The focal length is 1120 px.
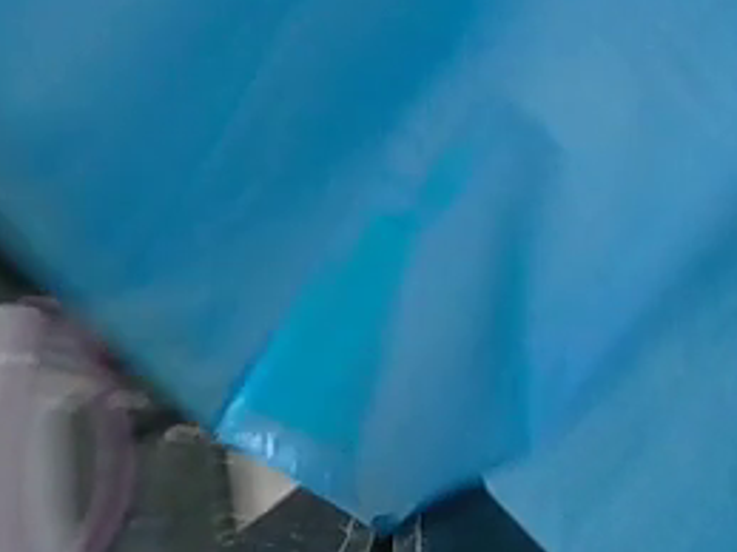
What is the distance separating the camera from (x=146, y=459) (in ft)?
1.913

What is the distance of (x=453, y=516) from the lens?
0.100m

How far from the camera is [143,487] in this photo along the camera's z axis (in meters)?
0.577

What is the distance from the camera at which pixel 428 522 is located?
99 millimetres

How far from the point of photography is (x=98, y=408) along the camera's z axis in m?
0.622

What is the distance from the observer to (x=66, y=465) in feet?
2.075

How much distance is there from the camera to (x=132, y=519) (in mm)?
574
